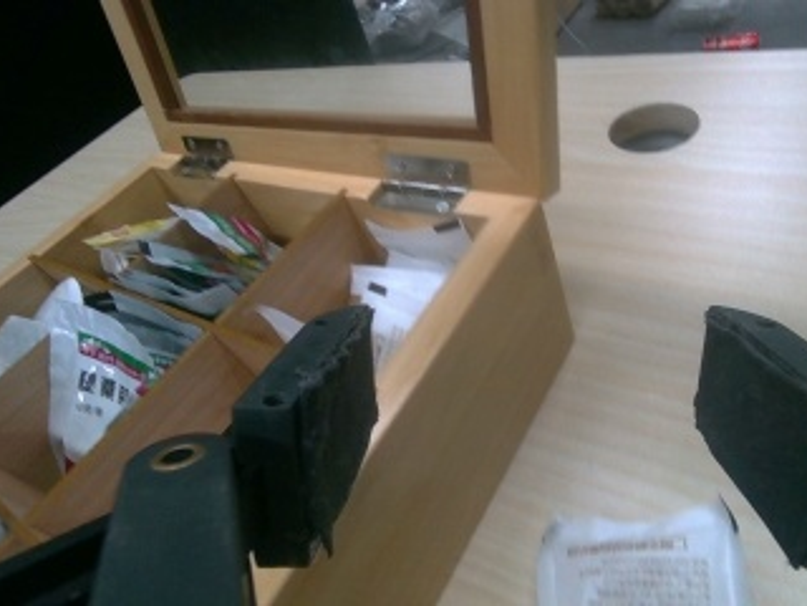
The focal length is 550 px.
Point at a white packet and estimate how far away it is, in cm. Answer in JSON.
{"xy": [667, 561], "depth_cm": 15.0}
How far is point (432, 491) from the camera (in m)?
0.16
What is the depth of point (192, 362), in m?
0.17
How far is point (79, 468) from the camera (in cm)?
15.0
